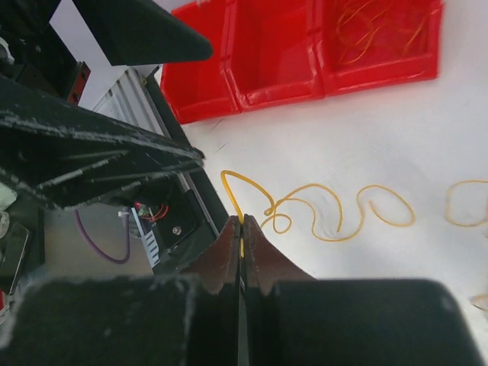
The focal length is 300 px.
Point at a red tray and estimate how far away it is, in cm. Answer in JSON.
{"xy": [284, 51], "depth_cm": 43.9}
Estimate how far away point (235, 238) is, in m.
0.111
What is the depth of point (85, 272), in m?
0.566
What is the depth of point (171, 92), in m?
0.451
